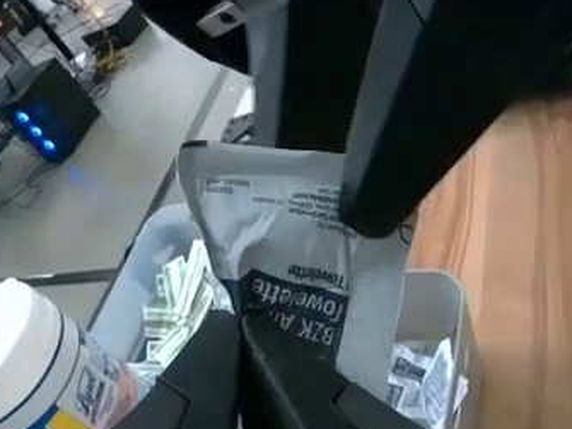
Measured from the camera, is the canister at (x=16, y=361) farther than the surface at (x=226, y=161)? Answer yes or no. Yes
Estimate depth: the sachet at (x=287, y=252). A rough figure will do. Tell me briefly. Estimated at 11 centimetres.
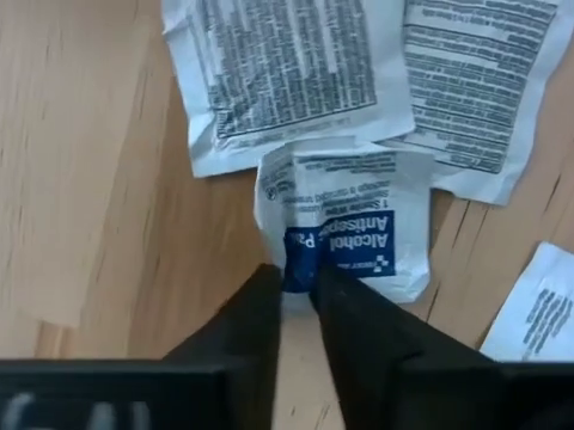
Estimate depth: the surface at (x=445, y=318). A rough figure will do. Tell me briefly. Estimated at 9 centimetres.
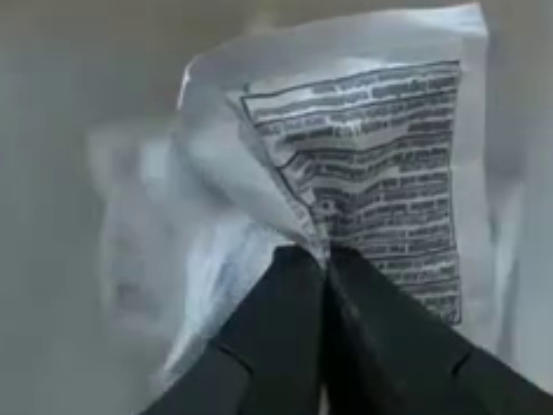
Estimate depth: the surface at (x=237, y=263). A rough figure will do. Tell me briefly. Estimated at 18 centimetres.
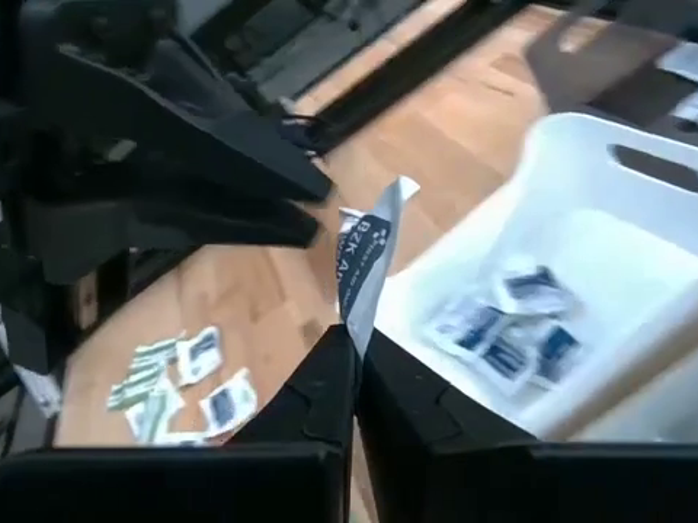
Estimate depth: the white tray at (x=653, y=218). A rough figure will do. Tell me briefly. Estimated at 31 centimetres.
